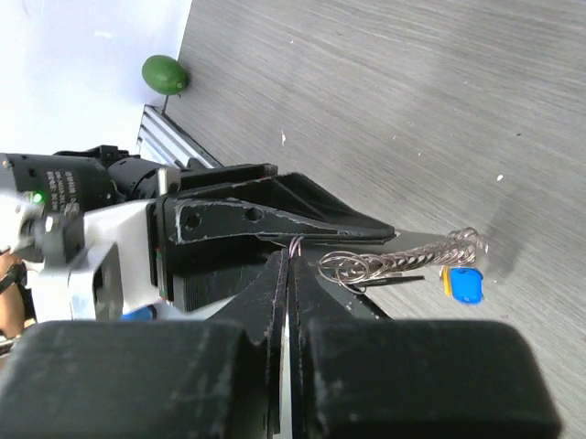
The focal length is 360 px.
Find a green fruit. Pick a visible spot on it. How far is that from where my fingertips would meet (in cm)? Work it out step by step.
Where the fingertips would meet: at (287, 262), depth ≈ 14.9 cm
Green fruit: at (163, 73), depth ≈ 60.9 cm
Forward = object depth − fingertip depth = 60.9 − 14.9 = 46.0 cm
Right of the fingertips ≈ -22.1 cm
Down from the fingertips ≈ -26.7 cm
Straight-line distance = √(forward² + right² + down²) = √(46.0² + (-22.1)² + (-26.7)²) = 57.6 cm
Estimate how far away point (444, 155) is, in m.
0.355
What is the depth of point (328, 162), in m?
0.451
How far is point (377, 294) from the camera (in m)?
0.420
